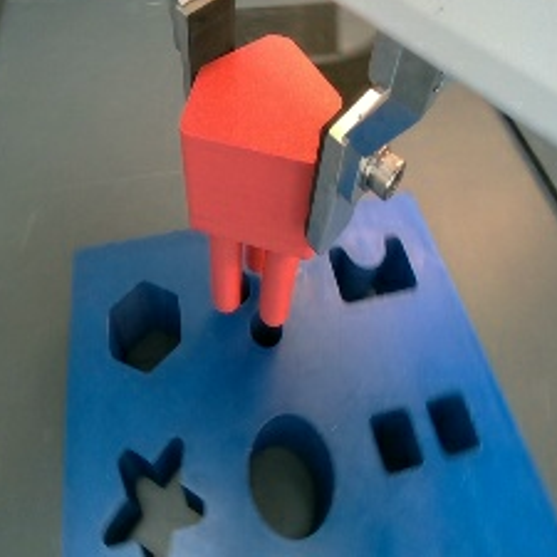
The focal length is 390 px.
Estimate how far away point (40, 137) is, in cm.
34.7
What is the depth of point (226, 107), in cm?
13.3
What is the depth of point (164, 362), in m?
0.208
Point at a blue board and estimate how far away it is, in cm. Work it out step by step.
Pixel: (377, 377)
Endpoints: (70, 376), (491, 376)
Size in the image = 491 - 70 = 421 px
True size ≈ 22.8 cm
Depth = focal length × true size / size in the image = 390 × 22.8 / 421 = 21.1 cm
